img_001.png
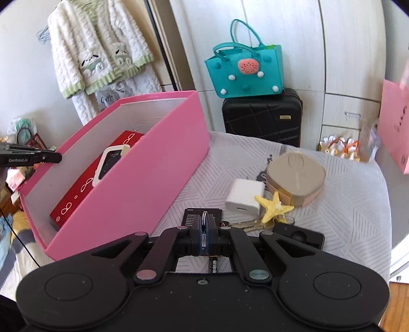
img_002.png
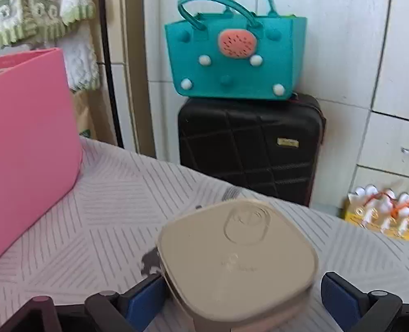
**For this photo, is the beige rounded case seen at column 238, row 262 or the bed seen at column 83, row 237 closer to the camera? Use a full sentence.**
Between the beige rounded case seen at column 238, row 262 and the bed seen at column 83, row 237, the one closer to the camera is the beige rounded case.

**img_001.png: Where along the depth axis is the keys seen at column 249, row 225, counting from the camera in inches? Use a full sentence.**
Judging by eye, the keys seen at column 249, row 225 are 8.6 inches from the camera.

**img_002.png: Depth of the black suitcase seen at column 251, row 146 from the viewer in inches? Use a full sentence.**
The distance from the camera to the black suitcase seen at column 251, row 146 is 28.8 inches.

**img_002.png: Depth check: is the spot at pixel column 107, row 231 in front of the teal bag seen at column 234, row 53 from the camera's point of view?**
yes

